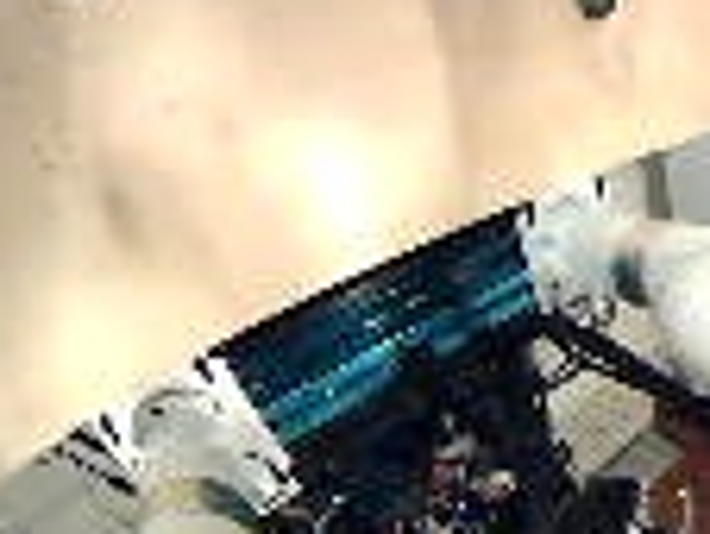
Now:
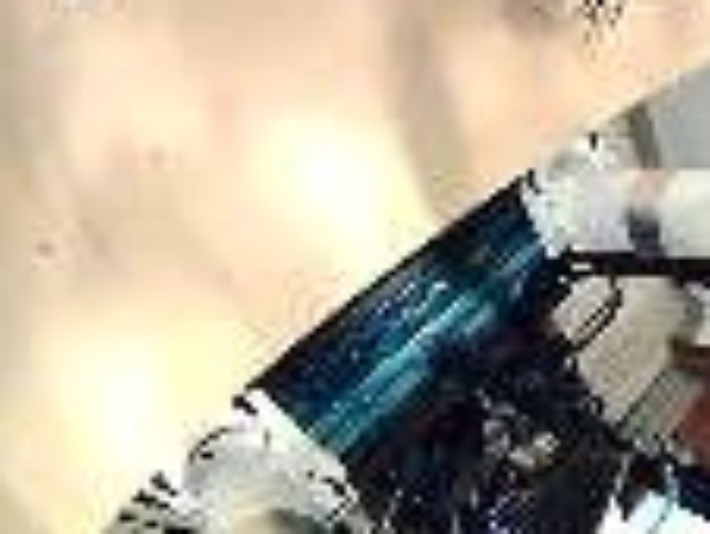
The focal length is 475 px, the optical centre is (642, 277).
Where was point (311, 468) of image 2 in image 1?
[254, 448]
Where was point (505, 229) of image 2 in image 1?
[495, 254]
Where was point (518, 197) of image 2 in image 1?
[513, 225]
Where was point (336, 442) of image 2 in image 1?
[285, 429]
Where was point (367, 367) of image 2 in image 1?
[332, 361]
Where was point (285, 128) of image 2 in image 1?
[295, 110]
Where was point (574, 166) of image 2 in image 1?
[576, 210]
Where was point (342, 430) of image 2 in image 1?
[295, 418]
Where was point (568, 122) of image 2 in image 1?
[574, 158]
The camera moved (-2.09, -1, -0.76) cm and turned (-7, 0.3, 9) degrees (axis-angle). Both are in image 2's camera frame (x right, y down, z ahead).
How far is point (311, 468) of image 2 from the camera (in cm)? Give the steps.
In image 1: (254, 448)
Lens distortion: too large to triangulate
Depth ≈ 36.4 cm
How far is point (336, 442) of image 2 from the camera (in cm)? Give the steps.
In image 1: (285, 429)
Lens distortion: too large to triangulate
Depth ≈ 39.7 cm
